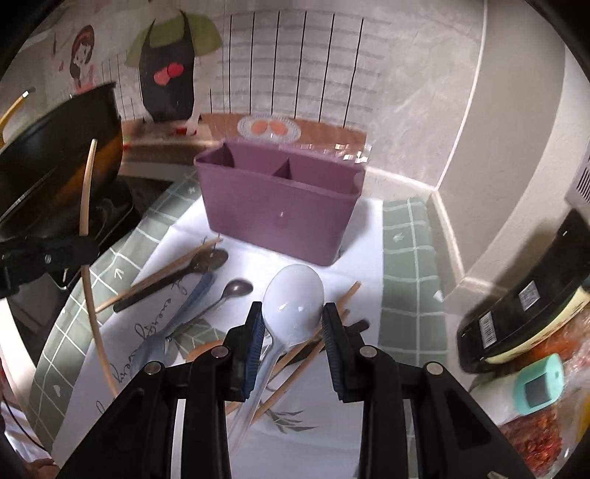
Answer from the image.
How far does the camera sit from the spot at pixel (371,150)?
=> 0.333 metres
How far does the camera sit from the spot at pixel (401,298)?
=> 0.249 metres
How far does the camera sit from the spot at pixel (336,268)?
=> 0.278 metres
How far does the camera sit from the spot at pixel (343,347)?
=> 0.083 metres
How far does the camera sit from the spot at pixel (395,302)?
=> 0.246 metres
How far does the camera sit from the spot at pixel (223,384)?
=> 0.067 metres
